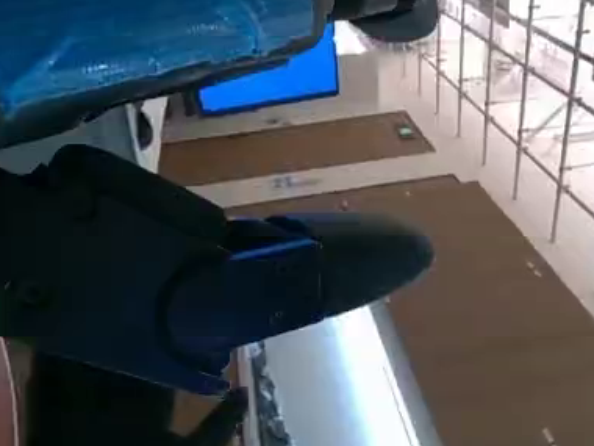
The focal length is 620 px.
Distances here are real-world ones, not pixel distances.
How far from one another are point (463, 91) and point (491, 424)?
3.02 m

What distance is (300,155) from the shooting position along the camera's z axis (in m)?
4.51

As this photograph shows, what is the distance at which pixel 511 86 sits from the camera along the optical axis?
4.29 metres

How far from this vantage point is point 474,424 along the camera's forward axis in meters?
2.44

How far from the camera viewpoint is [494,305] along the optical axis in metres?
2.97

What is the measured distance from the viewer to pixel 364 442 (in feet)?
8.78

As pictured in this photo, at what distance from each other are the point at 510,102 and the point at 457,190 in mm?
954

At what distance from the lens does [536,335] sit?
2.80 meters

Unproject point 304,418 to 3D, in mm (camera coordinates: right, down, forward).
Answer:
(36, 876, 2804)

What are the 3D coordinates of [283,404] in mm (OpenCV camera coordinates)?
(-57, 832, 2876)

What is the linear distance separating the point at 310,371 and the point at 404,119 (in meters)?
2.60

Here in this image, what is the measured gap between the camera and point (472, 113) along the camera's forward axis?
4.69 metres

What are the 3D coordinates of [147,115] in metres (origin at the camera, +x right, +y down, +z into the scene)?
(-0.340, -0.248, 1.416)

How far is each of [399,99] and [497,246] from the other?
87.18 inches

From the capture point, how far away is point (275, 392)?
2.94 metres

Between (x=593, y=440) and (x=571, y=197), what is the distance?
1.72m

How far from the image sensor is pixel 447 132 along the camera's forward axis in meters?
4.74

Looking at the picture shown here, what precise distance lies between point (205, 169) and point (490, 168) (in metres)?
2.04
